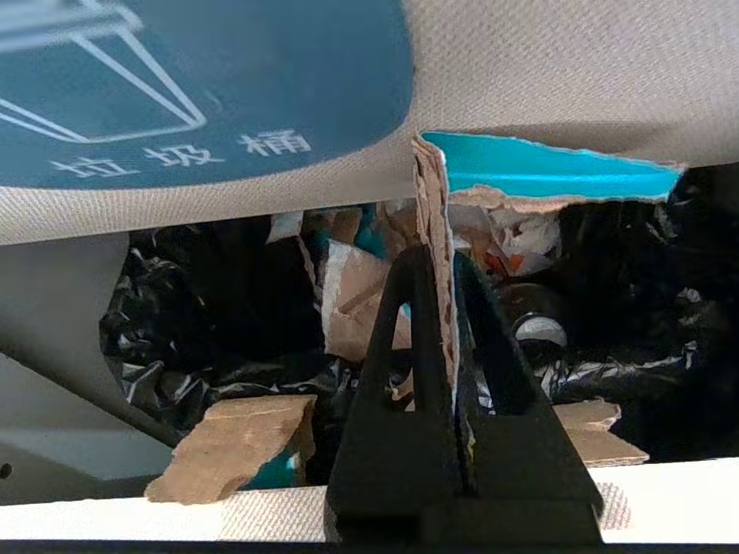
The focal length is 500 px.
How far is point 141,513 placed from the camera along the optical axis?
13.0cm

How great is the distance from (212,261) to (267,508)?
0.193 m

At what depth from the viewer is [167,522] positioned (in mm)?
127

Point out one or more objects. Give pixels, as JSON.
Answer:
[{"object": "torn cardboard scrap", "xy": [550, 165]}, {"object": "black bag", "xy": [666, 308]}]

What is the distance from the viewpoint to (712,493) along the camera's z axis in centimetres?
10.5

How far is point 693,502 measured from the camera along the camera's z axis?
0.105 meters

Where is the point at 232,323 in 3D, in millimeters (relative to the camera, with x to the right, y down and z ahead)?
(-80, 28, 299)

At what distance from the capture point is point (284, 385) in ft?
0.774

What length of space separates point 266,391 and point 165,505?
107mm

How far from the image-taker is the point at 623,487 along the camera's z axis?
0.366 feet

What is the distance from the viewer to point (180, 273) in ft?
0.950

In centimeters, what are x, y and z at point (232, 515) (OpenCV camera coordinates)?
(-3.5, 6.1, 12.7)

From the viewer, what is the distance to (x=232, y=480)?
0.457ft
